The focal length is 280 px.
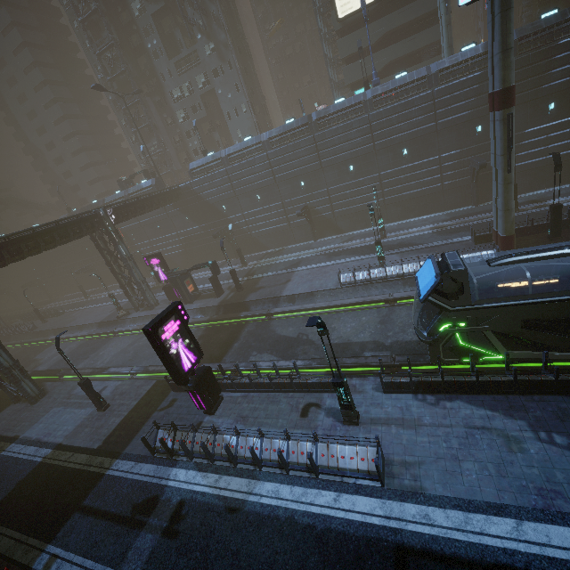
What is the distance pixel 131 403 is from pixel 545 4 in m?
54.9

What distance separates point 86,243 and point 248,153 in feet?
117

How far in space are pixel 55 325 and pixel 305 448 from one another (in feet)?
148

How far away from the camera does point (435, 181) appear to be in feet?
99.9

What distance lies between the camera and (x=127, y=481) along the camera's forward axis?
1305 cm

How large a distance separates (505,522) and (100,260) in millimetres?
60298

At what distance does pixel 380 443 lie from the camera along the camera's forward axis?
35.8 ft

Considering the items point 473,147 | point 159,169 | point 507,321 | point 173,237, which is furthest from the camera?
point 159,169

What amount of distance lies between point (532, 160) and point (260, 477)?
3537 cm

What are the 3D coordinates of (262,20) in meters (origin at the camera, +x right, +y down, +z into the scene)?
(-4.76, -55.39, 59.78)

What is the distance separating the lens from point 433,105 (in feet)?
90.4

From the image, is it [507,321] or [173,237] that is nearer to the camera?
[507,321]

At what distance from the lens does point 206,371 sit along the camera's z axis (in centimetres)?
1494

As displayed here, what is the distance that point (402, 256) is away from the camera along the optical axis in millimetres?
25000

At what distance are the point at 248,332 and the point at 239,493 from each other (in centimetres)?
1359

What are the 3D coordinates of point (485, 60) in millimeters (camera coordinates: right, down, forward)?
(17848, -19985, 25328)

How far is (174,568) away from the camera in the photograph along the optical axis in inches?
370

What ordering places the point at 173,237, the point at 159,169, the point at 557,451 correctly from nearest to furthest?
the point at 557,451 → the point at 173,237 → the point at 159,169

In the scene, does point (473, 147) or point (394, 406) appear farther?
point (473, 147)

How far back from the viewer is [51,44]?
182 feet

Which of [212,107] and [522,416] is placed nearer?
[522,416]

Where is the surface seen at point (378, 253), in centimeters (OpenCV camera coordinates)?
(777, -264, 2380)

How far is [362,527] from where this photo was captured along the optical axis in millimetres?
8766
